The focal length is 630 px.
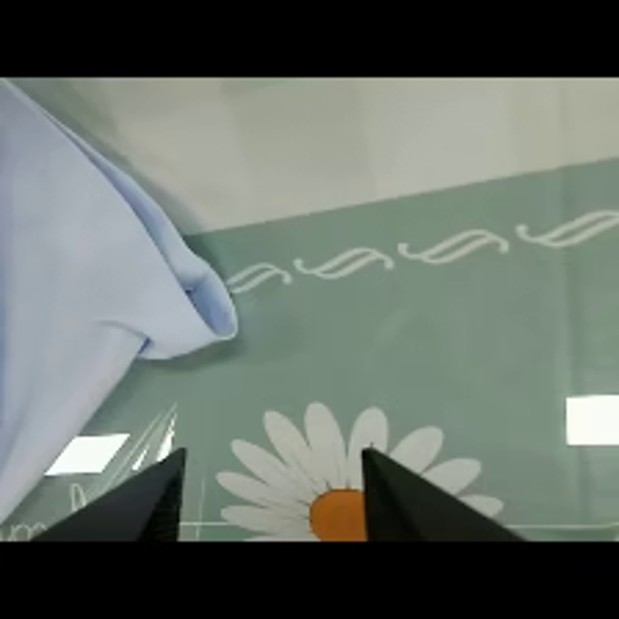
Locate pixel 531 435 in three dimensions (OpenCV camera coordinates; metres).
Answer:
(0.097, 0.034, 0.235)

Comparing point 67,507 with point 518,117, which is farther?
point 67,507

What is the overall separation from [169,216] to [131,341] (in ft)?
0.19

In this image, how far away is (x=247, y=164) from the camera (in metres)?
0.22

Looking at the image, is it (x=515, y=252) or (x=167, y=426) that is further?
(x=167, y=426)

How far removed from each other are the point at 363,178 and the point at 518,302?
2.66 inches

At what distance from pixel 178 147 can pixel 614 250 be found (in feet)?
0.49

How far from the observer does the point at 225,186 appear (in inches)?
8.89

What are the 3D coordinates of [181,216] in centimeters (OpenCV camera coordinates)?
(-3.3, -4.7, 23.6)

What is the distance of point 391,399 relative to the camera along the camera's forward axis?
0.805 ft

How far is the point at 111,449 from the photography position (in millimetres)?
302

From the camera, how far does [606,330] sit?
8.36 inches

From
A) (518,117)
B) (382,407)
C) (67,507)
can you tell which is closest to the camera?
(518,117)

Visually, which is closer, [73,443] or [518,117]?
[518,117]

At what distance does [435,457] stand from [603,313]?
0.268ft

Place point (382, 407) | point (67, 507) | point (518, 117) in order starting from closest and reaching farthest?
point (518, 117) < point (382, 407) < point (67, 507)

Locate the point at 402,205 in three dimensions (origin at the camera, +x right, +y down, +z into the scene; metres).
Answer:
(0.045, -0.046, 0.212)

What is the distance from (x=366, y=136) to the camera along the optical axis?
205 mm

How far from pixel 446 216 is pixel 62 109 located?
14.0cm

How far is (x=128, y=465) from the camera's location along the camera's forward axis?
30.4cm

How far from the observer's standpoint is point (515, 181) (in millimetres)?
199

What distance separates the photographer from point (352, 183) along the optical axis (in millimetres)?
213

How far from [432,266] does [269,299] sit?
0.06 meters
